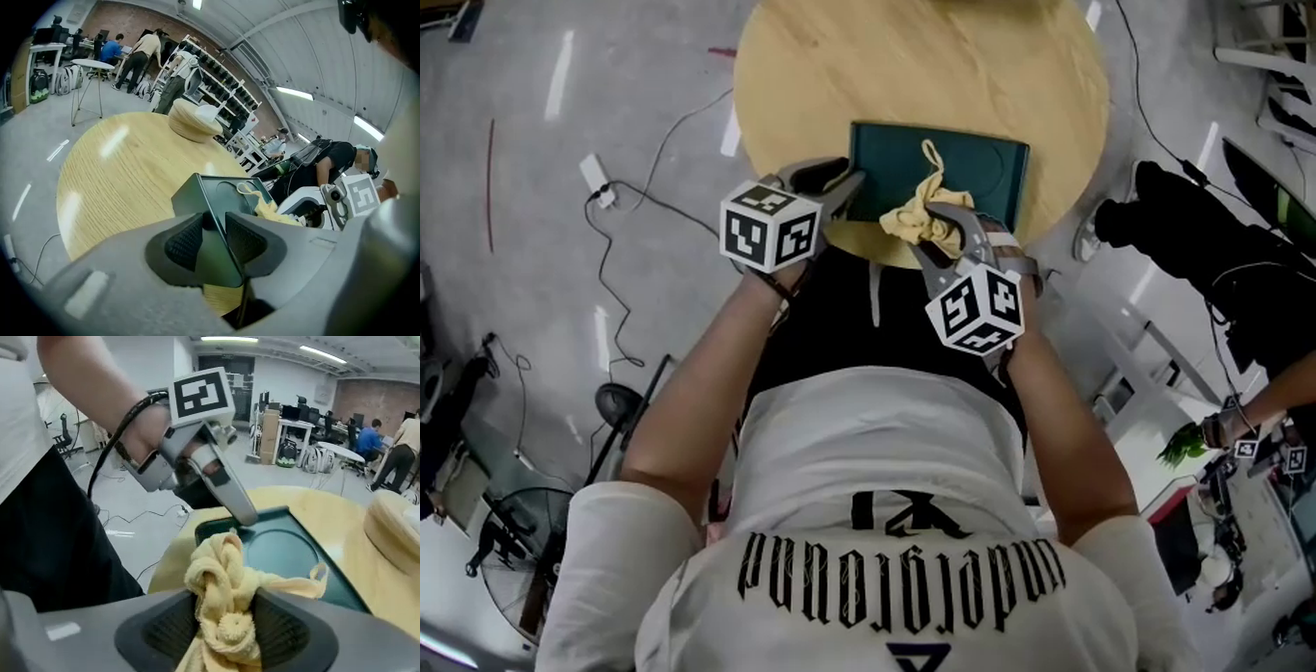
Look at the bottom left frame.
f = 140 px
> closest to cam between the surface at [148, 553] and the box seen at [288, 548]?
Closer: the box seen at [288, 548]
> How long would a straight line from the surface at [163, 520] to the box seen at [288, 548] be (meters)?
My estimate is 1.479 m.
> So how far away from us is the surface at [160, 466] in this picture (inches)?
Somewhere near 6.8 in.
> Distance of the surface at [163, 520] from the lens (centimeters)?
Estimated at 150.7 cm.
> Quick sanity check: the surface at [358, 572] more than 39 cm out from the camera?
No.
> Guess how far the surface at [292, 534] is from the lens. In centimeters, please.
It's 17.3 cm away.
